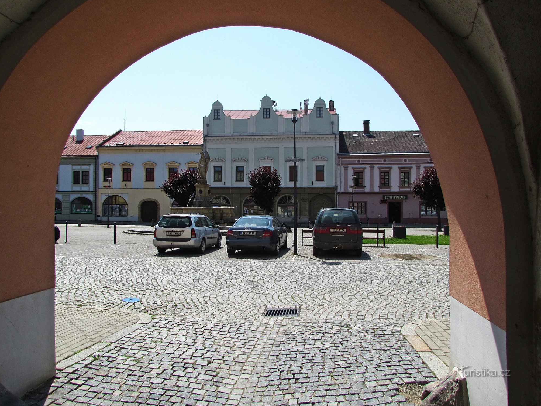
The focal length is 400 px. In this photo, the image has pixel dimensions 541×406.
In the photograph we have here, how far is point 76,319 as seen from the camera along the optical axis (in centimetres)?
563

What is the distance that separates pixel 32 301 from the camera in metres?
3.56

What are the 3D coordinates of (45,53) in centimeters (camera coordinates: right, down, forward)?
(-174, -115, 315)

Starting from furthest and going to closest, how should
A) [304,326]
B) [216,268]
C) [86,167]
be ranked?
[86,167], [216,268], [304,326]

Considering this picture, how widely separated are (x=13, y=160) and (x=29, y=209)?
1.51ft

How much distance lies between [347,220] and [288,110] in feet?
129

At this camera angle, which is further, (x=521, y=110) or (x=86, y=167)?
(x=86, y=167)

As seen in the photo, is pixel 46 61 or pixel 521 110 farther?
pixel 46 61

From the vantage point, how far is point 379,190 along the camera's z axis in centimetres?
4676

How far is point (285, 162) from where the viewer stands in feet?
159

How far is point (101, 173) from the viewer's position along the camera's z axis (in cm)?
5244

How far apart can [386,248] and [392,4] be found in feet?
50.0

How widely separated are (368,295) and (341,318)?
5.77ft

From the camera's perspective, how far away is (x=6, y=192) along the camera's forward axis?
129 inches

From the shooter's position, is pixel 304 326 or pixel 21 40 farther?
pixel 304 326

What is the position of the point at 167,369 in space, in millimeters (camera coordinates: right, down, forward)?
(-1003, 1624, 3938)

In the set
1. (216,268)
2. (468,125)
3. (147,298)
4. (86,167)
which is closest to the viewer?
(468,125)

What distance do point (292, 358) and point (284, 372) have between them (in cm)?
36

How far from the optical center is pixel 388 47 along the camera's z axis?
10.6ft

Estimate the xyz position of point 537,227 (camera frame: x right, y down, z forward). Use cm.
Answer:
(155, 14, 231)

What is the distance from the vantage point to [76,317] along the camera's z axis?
18.8 ft

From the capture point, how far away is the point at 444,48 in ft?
8.60

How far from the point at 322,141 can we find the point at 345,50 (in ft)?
148
